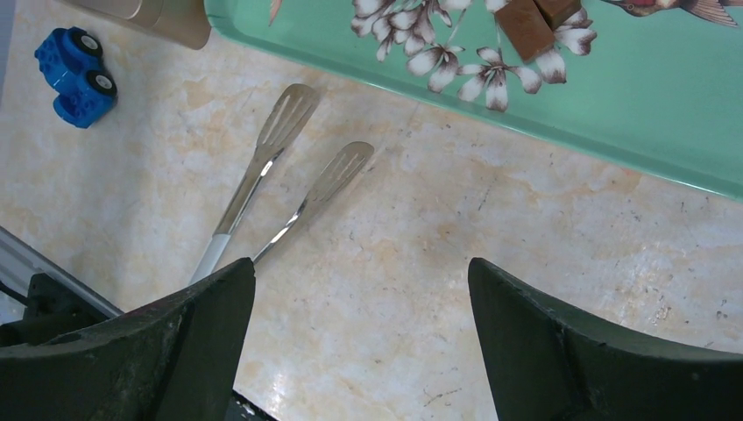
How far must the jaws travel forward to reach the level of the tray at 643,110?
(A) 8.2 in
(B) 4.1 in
B
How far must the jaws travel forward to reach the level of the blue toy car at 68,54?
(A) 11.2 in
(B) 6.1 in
A
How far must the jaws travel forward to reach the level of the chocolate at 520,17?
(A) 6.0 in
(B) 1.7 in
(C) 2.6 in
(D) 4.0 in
A
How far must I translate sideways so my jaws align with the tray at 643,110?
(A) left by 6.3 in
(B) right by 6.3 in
B
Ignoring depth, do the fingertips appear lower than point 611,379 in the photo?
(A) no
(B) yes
A
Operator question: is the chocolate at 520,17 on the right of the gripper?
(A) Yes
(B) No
A
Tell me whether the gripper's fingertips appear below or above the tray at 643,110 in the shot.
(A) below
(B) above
A
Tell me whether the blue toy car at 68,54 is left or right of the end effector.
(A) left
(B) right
A
